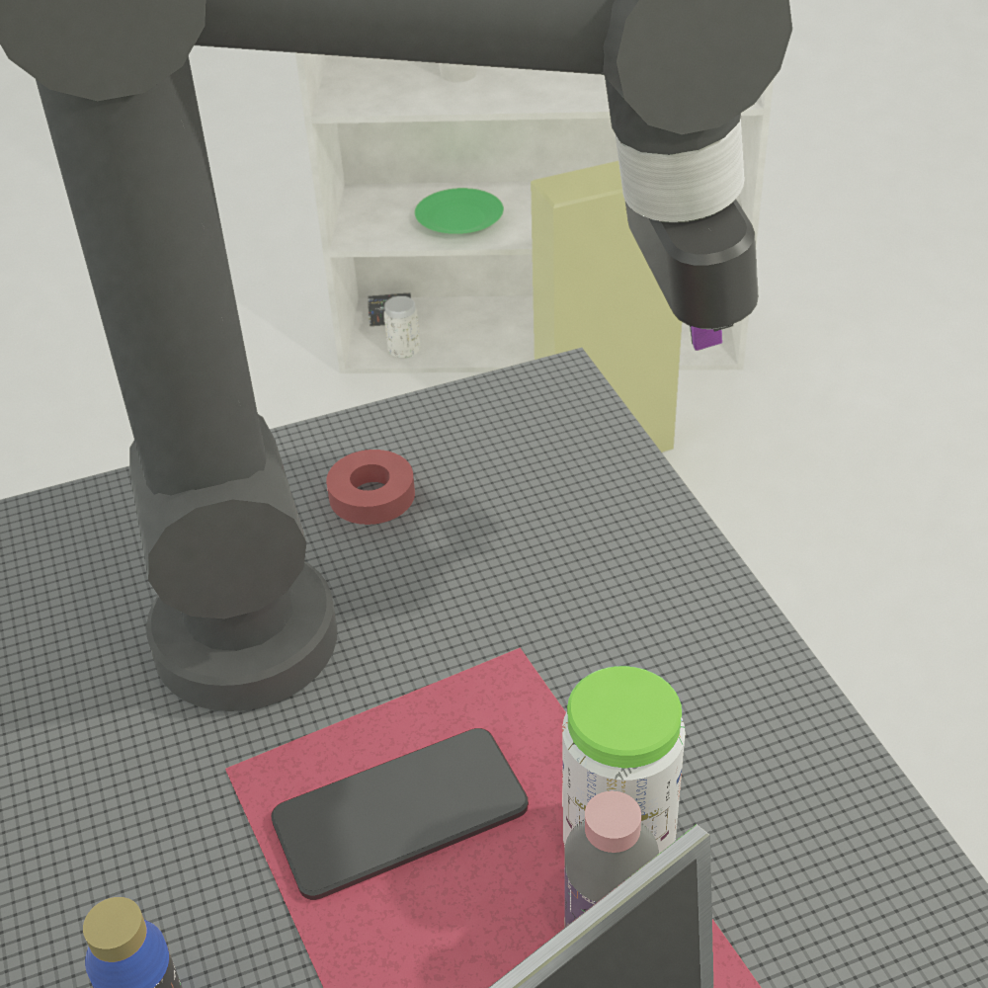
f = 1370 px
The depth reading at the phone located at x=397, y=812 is 0.863 meters.
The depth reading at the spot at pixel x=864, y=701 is 2.006 meters.
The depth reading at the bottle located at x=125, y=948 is 0.703 meters.
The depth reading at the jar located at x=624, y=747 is 0.744 meters.
